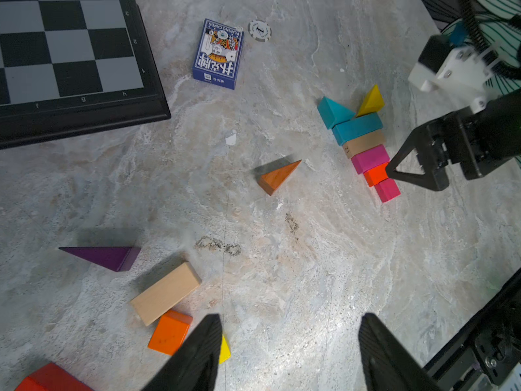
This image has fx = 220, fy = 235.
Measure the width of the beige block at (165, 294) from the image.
2.8 cm
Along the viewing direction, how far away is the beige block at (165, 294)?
22.4 cm
